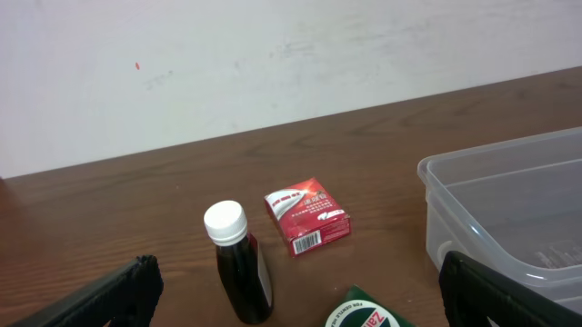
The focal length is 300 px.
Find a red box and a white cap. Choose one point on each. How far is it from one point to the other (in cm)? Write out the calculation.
Red box: pixel (310, 217), depth ≈ 31.7 cm
White cap: pixel (225, 218), depth ≈ 22.0 cm
Offset across the image ≈ 7.1 cm
Depth offset = 31.7 - 22.0 = 9.7 cm
Distance = sqrt(offset across the image^2 + depth offset^2) = sqrt(7.1^2 + 9.7^2) = 12.0 cm
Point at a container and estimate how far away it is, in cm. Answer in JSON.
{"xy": [504, 186], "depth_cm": 27.9}
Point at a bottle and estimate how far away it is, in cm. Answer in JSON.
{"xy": [243, 272], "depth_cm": 23.1}
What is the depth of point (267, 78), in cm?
56.8
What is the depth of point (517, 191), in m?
0.285
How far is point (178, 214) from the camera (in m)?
0.410
